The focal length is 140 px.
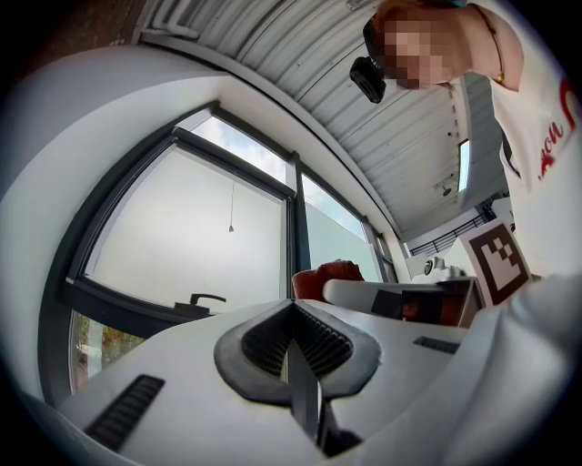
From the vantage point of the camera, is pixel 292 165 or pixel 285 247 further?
pixel 292 165

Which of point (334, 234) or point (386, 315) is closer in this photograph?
point (386, 315)

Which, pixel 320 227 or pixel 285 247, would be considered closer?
pixel 285 247

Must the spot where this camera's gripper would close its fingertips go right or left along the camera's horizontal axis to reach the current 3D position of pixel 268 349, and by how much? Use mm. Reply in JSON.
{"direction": "left", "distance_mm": 22}

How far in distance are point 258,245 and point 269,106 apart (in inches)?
49.39

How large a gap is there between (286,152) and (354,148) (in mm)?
957

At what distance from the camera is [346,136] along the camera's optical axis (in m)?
1.472

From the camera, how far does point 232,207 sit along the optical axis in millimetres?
705

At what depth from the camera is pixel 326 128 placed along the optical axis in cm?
141.5

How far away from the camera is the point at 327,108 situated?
4.002ft

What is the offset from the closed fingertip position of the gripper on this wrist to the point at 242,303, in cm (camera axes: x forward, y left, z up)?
(41.0, 21.0, -25.5)

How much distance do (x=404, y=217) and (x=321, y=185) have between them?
2.584 m

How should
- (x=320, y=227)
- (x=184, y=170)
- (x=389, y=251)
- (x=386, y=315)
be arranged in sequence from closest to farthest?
(x=386, y=315) < (x=184, y=170) < (x=320, y=227) < (x=389, y=251)

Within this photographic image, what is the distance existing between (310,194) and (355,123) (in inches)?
42.60

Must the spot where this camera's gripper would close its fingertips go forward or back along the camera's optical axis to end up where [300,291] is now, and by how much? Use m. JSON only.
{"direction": "forward", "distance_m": 0.042}

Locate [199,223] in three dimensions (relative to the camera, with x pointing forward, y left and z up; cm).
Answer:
(54.4, 40.3, 3.1)

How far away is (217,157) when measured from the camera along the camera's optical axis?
2.170ft

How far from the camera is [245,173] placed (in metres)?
0.761

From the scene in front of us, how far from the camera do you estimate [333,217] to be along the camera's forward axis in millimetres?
1607

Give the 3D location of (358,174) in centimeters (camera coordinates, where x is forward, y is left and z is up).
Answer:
(175.0, -96.6, 79.6)

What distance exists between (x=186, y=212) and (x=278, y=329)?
64.5 cm

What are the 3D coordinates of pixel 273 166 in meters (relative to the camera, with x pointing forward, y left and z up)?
(1.224, 0.163, 0.609)

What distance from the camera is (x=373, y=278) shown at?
65.42 inches

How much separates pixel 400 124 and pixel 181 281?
2558 millimetres

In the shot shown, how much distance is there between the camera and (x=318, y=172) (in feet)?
5.377

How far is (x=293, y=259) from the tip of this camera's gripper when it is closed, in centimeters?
60.7

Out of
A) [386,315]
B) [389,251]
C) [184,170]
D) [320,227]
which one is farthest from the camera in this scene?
[389,251]
